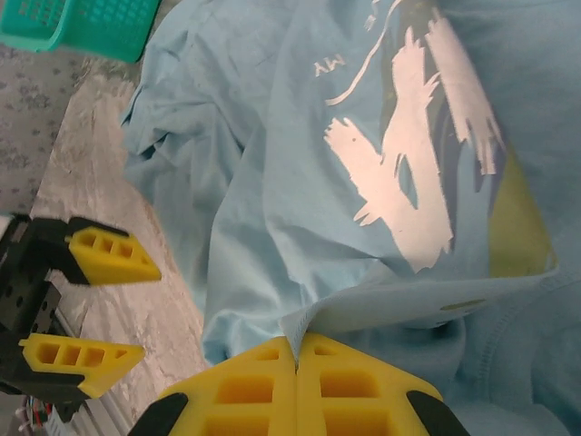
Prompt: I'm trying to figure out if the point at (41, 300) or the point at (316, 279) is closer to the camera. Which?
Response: The point at (316, 279)

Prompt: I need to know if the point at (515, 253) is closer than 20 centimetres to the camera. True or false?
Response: True

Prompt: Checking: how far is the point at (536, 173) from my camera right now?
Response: About 19.1 centimetres

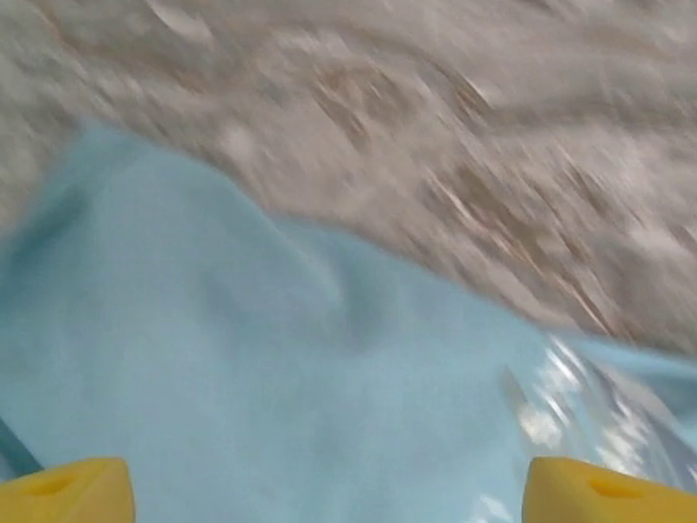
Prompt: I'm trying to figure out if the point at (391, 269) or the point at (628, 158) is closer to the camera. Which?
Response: The point at (391, 269)

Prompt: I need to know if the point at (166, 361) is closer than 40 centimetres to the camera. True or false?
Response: True

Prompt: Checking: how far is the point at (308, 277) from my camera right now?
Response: About 26.3 centimetres

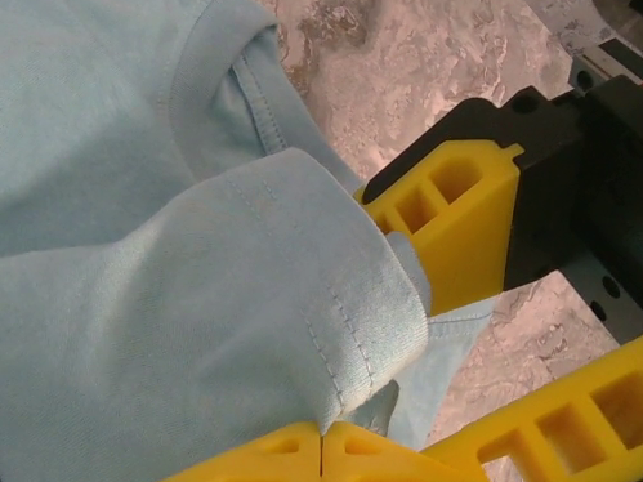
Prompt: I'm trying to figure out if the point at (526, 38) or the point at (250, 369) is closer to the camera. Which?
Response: The point at (250, 369)

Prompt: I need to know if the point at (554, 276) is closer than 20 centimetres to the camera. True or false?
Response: False

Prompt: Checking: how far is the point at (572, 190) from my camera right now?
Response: About 12.9 centimetres

